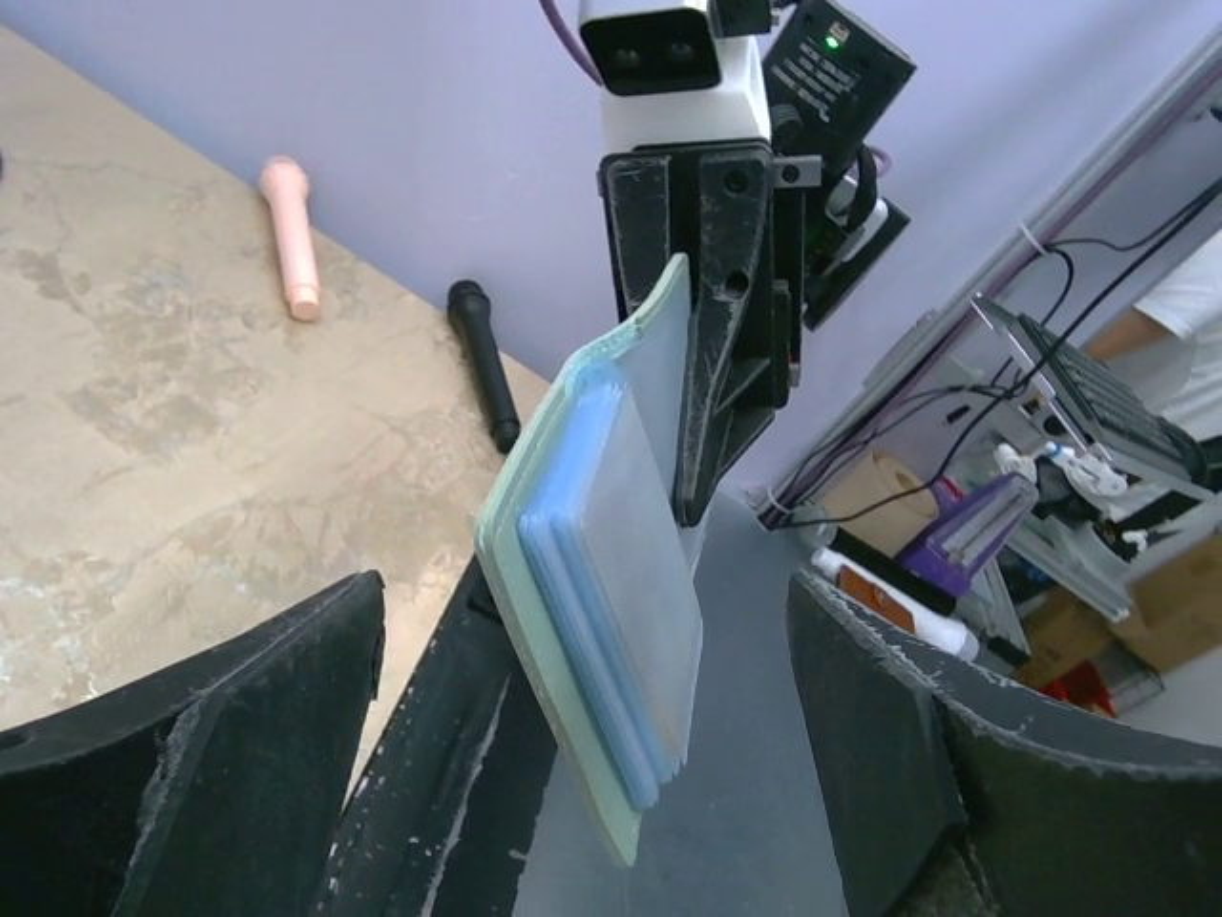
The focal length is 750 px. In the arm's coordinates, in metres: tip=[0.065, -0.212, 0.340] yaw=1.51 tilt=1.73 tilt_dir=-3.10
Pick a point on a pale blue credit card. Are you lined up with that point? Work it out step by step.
Pale blue credit card: at (615, 554)
Spot straight below the gripper: (582, 587)
Gap right in the image: about 0.008 m
Gap up in the image: about 0.015 m
Image right, in the arm's axes = (cos(yaw), sin(yaw)) = (cos(1.51), sin(1.51)) = (0.061, 0.998)
Image up, in the arm's axes = (-sin(yaw), cos(yaw)) = (-0.998, 0.061)
Move = gap right * image right + gap up * image up = 0.008 * (0.061, 0.998) + 0.015 * (-0.998, 0.061) = (-0.014, 0.009) m
Target = tip + move = (0.065, -0.212) + (-0.014, 0.009) = (0.051, -0.203) m
Distance to move = sqrt((-0.014)^2 + 0.009^2) = 0.017 m
Lined up (within 0.02 m)? 0.017 < 0.02, so yes
